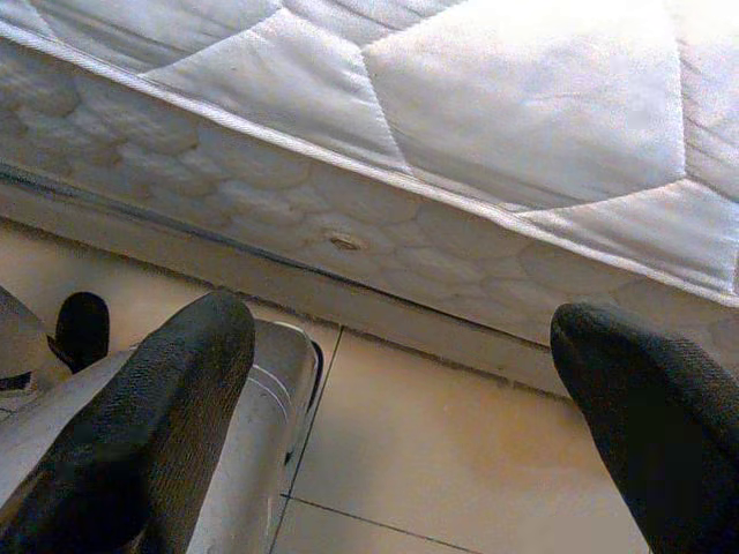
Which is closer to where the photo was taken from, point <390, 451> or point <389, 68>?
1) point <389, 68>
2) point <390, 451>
1) point <389, 68>
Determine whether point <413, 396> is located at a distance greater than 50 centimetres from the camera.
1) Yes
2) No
1) Yes
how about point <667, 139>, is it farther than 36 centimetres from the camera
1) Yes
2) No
2) No
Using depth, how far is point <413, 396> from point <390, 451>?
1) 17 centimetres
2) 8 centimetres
2) 8 centimetres
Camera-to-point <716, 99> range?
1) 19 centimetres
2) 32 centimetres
1) 19 centimetres
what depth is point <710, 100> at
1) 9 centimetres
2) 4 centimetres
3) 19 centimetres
3) 19 centimetres
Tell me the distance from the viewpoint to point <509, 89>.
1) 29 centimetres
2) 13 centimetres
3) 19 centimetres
3) 19 centimetres
